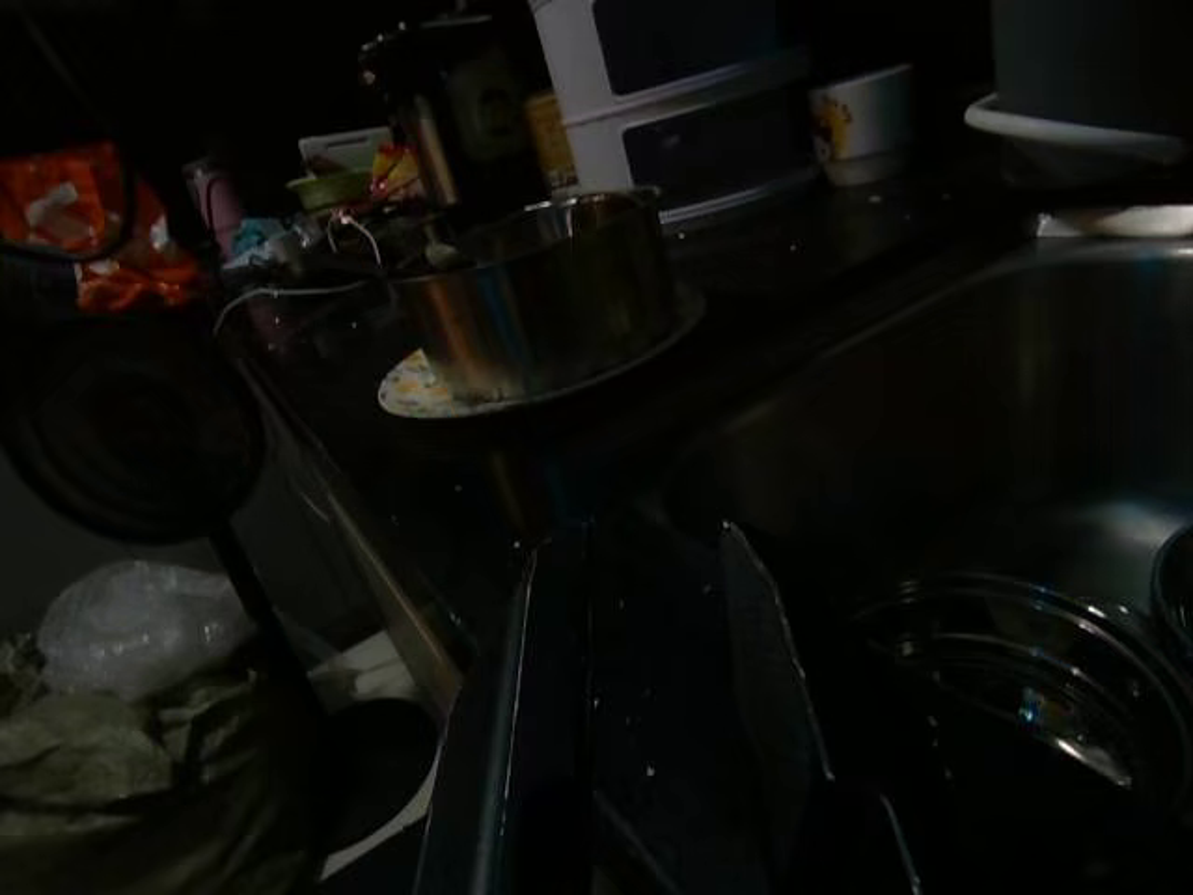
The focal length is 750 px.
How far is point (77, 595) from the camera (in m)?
1.171
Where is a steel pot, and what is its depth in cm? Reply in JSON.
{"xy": [562, 297], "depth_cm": 36.2}
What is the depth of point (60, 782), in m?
0.958
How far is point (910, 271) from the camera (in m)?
0.460
